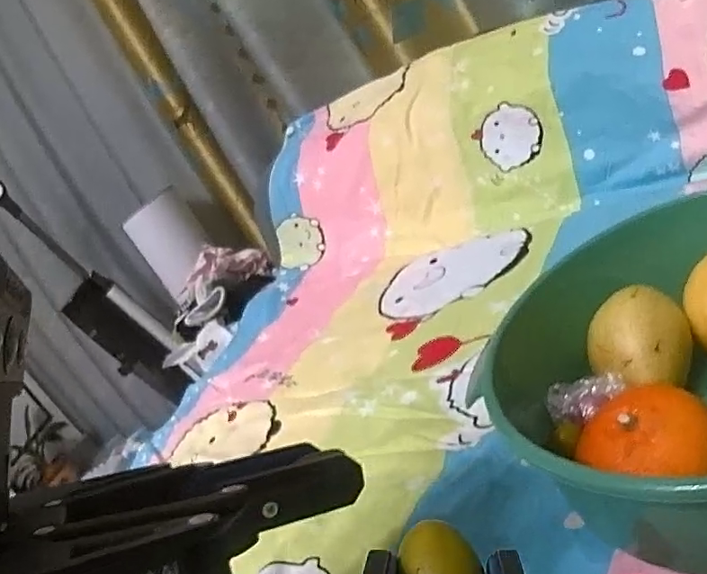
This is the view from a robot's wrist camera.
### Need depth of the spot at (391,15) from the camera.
0.969 m.

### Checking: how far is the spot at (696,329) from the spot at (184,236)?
1.224 m.

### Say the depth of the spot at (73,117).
1.434 m.

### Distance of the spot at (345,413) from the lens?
0.417 m.

